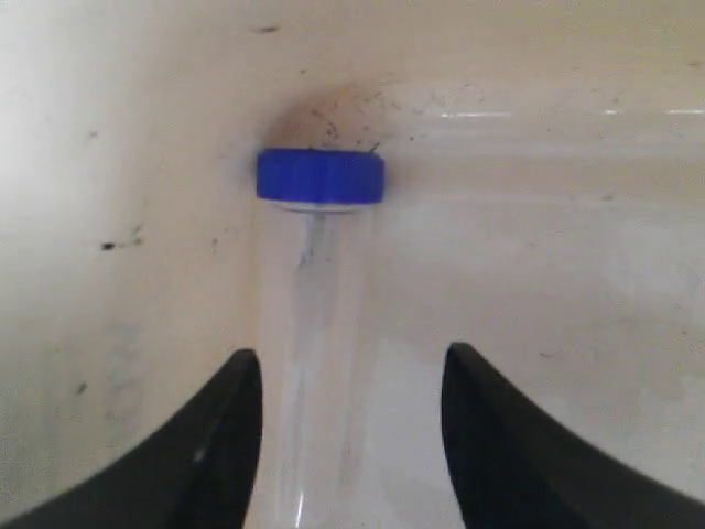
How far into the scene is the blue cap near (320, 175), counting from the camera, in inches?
It's roughly 5.1 in from the lens.
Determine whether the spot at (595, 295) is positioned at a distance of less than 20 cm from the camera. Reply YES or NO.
YES
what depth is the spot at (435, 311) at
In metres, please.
Estimated at 0.157 m.
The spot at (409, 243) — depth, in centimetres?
Around 15.7 cm.
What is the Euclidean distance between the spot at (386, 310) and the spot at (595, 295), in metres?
Roughly 0.057 m.
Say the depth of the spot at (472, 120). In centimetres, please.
The depth is 14.8 cm.
